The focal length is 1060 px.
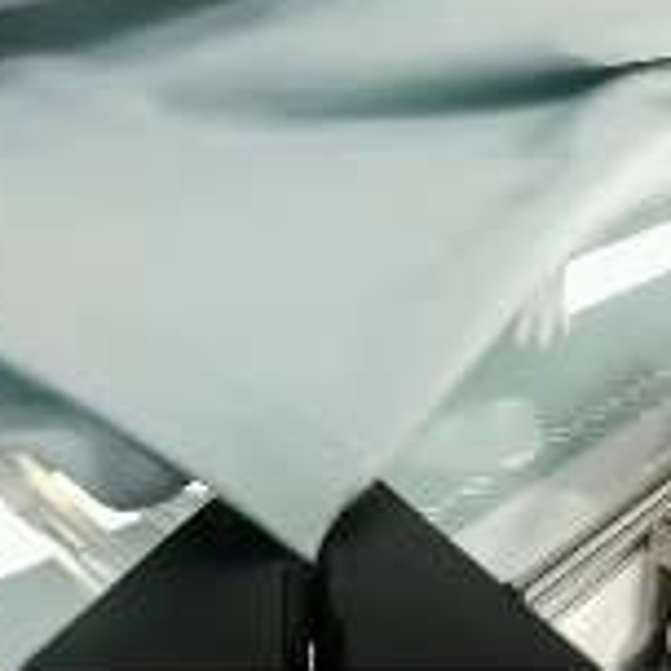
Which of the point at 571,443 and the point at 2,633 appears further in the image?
the point at 571,443

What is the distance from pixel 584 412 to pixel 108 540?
28.2 centimetres

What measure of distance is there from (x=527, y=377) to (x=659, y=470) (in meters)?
0.175

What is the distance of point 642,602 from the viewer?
2.040ft

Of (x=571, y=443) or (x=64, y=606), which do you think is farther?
(x=571, y=443)

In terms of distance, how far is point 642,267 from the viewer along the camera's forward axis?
524 mm

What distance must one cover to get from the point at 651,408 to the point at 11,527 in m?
0.390

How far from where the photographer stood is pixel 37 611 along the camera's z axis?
291 mm

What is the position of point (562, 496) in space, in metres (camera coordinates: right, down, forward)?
(0.110, 0.078, 0.518)

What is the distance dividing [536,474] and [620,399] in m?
0.078

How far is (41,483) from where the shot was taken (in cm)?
28.2

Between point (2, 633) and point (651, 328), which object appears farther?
point (651, 328)

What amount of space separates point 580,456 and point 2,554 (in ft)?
1.050

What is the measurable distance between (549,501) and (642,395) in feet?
0.300

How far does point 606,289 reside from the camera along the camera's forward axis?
0.501 metres

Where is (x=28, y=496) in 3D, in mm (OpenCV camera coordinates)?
(-81, 43, 280)

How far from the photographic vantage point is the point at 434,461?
1.395ft

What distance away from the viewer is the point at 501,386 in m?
0.450

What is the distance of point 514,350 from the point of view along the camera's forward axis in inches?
17.72

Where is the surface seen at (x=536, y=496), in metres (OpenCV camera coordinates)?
(0.094, 0.075, 0.497)

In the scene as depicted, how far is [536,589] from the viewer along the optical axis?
51.1 centimetres
